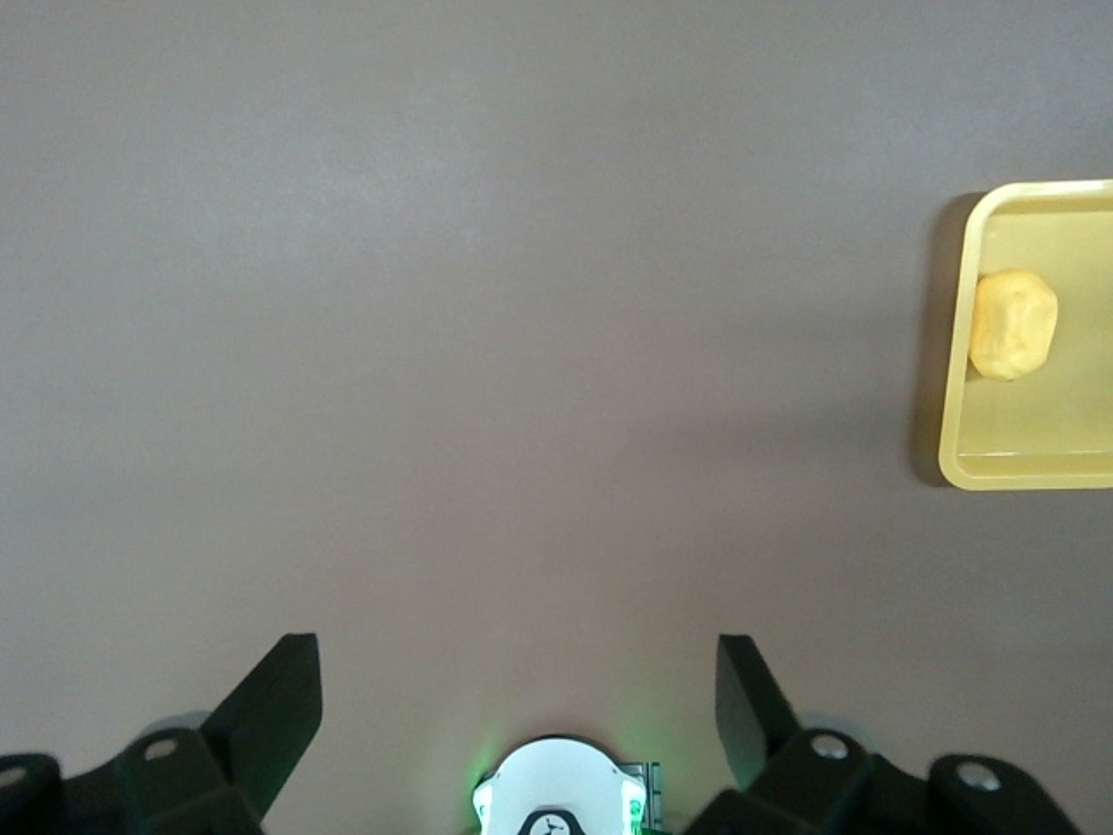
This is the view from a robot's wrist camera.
the potato @ (1013,324) z distance from camera (m) ... 0.55
the tray @ (1046,461) distance from viewpoint (m) ... 0.61
